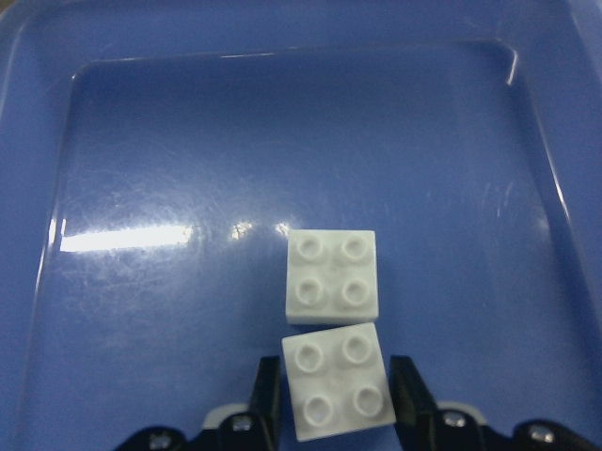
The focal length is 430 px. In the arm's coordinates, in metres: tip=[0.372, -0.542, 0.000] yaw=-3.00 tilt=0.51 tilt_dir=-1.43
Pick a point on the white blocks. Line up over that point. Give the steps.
White blocks: pixel (333, 293)
Where the gripper would land: (336, 385)
Gap right in the image: about -0.001 m
Gap up in the image: about 0.028 m
Image right, in the arm's axes = (cos(yaw), sin(yaw)) = (cos(-3.00), sin(-3.00)) = (-0.990, -0.141)
Image up, in the arm's axes = (-sin(yaw), cos(yaw)) = (0.141, -0.990)
Move = gap right * image right + gap up * image up = -0.001 * (-0.990, -0.141) + 0.028 * (0.141, -0.990) = (0.005, -0.028) m
New position = tip + move = (0.372, -0.542) + (0.005, -0.028) = (0.377, -0.570) m
Distance to move = sqrt(0.005^2 + (-0.028)^2) = 0.028 m
Lined up already (within 0.02 m)? 0.028 >= 0.02, so no
